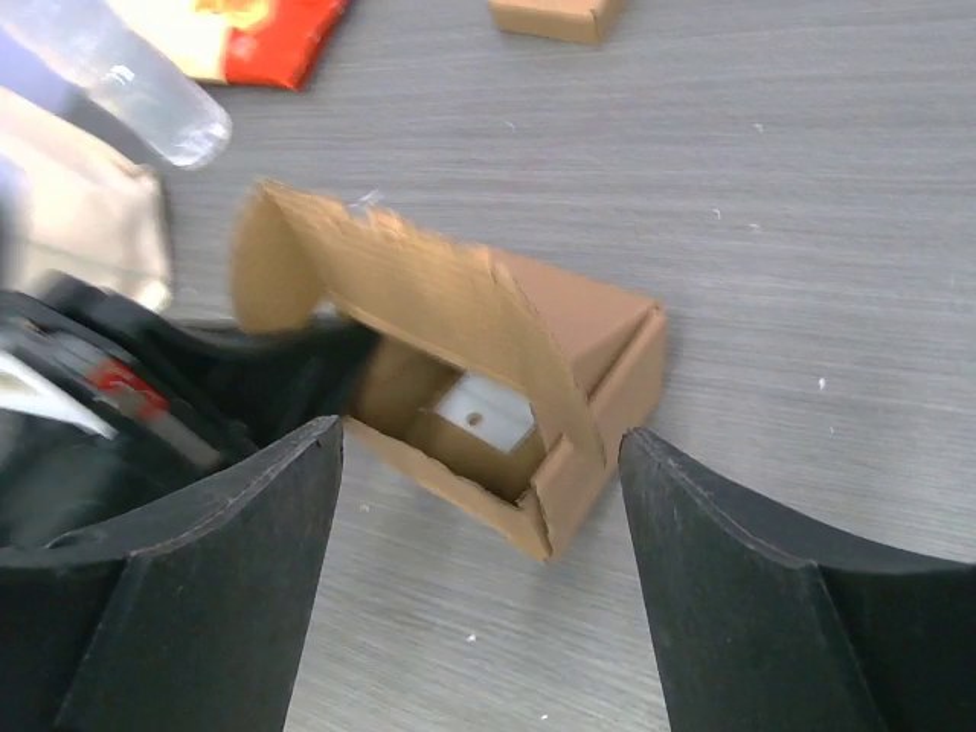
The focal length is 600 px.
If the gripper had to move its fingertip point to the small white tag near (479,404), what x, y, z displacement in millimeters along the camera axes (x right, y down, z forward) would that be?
(-3, 2, 158)
